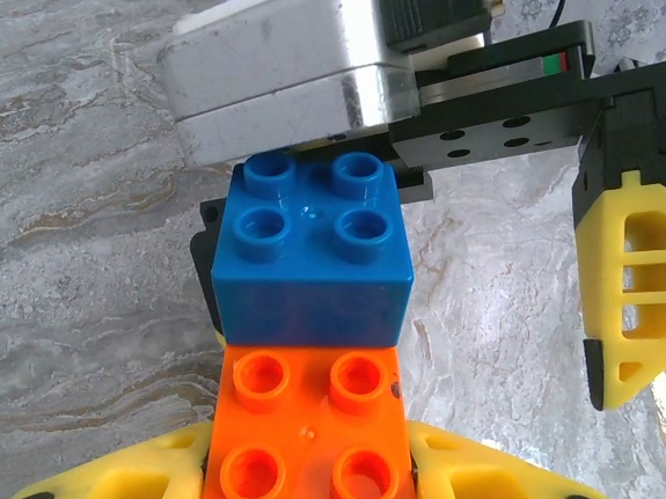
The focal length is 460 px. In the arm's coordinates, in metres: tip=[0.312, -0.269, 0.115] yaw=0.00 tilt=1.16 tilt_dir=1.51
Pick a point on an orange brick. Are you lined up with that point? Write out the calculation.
Orange brick: pixel (309, 475)
Where the gripper would land if it went straight down: (307, 449)
Offset right in the picture ≈ -0.003 m
Offset up in the picture ≈ -0.012 m
Picture right, in the arm's axes = (cos(yaw), sin(yaw)) = (cos(0.00), sin(0.00)) = (1.000, 0.000)
Picture up, in the arm's axes = (-sin(yaw), cos(yaw)) = (0.000, 1.000)
Move = offset right × picture right + offset up × picture up = -0.003 × (1.000, 0.000) + (-0.012) × (0.000, 1.000) = (-0.003, -0.012) m
Goal = tip + move = (0.312, -0.269) + (-0.003, -0.012) = (0.309, -0.281) m
Length of the move = √((-0.003)² + (-0.012)²) = 0.012 m
Lined up (within 0.02 m)? 0.012 < 0.02, so yes
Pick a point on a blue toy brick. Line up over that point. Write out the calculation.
Blue toy brick: pixel (312, 265)
Where the gripper would land if it went straight down: (307, 449)
Offset right in the picture ≈ -0.006 m
Offset up in the picture ≈ 0.014 m
Picture right, in the arm's axes = (cos(yaw), sin(yaw)) = (cos(0.00), sin(0.00)) = (1.000, 0.000)
Picture up, in the arm's axes = (-sin(yaw), cos(yaw)) = (0.000, 1.000)
Move = offset right × picture right + offset up × picture up = -0.006 × (1.000, 0.000) + 0.014 × (0.000, 1.000) = (-0.006, 0.014) m
Goal = tip + move = (0.312, -0.269) + (-0.006, 0.014) = (0.306, -0.255) m
Length of the move = √((-0.006)² + 0.014²) = 0.015 m
Lined up already (within 0.02 m)? 0.015 < 0.02, so yes
